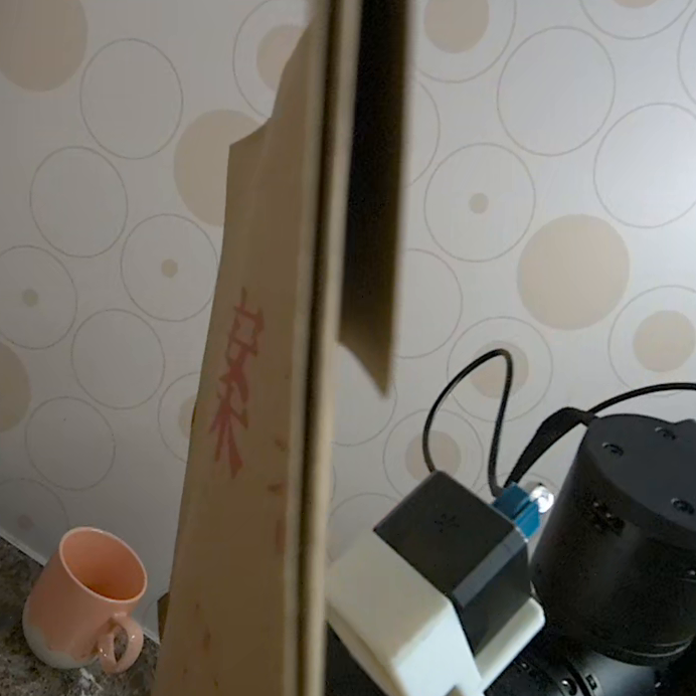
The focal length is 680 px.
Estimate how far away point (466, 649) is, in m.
0.16
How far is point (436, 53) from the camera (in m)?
0.64
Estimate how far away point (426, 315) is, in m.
0.69
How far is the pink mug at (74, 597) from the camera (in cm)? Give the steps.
True size ≈ 10.0 cm
Opposite edges: (31, 593), (137, 604)
Size in pixels = √((137 - 31)² + (604 - 593)²) = 107 px
Distance = focal length × true size / size in pixels = 680 × 10.0 / 107 = 63.6 cm
